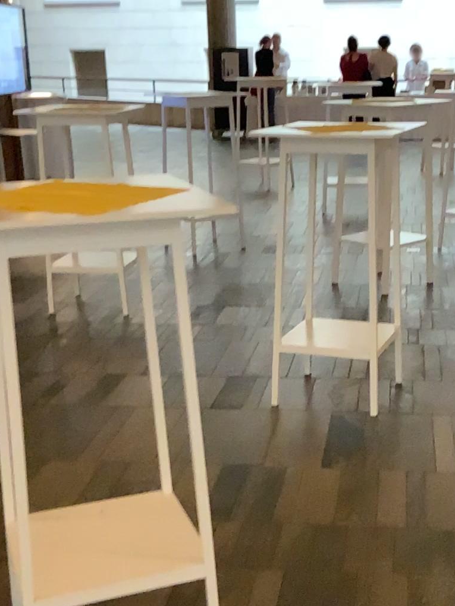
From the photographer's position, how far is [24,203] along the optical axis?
2.24m

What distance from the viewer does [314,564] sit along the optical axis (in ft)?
9.44

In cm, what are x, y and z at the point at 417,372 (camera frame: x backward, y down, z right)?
(-456, 34, 92)

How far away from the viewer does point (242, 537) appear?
3.06 meters

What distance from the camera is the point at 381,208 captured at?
388 cm

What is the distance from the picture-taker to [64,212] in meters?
2.19

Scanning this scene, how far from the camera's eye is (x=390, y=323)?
4.03 meters

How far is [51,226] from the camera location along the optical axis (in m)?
2.10

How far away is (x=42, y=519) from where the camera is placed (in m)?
2.59

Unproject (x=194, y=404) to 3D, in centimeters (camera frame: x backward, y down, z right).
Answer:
(-221, 24, -8)

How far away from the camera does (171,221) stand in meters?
2.27

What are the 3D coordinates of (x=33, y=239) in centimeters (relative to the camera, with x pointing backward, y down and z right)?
(-205, -13, -40)
